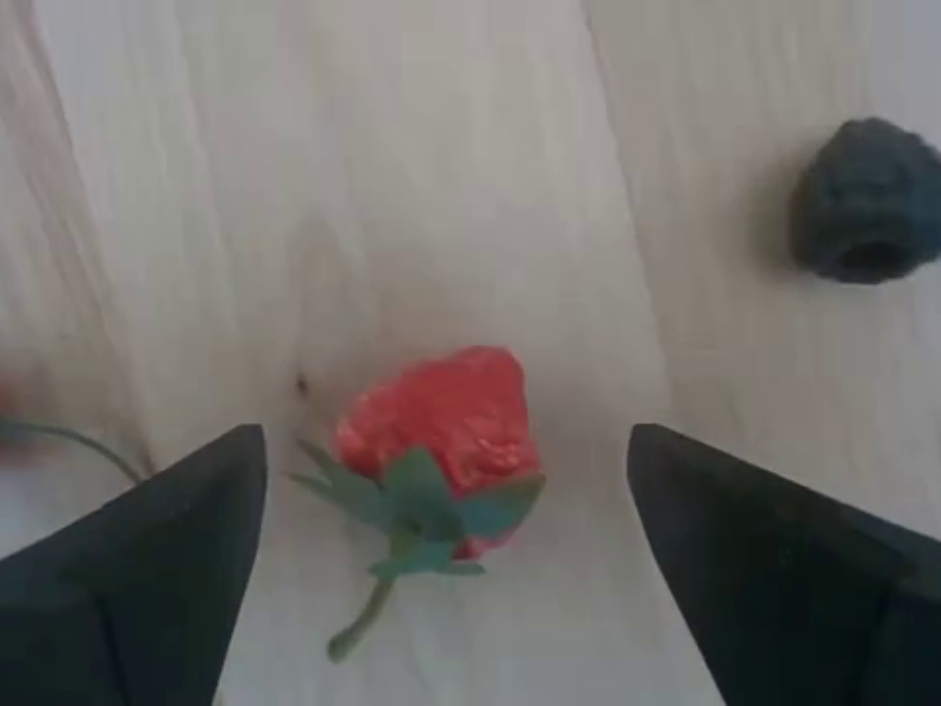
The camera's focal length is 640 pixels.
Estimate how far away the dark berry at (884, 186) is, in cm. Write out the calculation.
Real span ≈ 2.5 cm
Endpoints: (847, 281), (907, 130)
Span in the image = √((907 − 847)² + (281 − 130)²) = 162 px
Distance = focal length × real span / span in the image = 640 × 2.5 / 162 = 9.9 cm
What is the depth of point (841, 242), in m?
0.102
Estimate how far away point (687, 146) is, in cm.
11.3
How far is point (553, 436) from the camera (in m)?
0.116
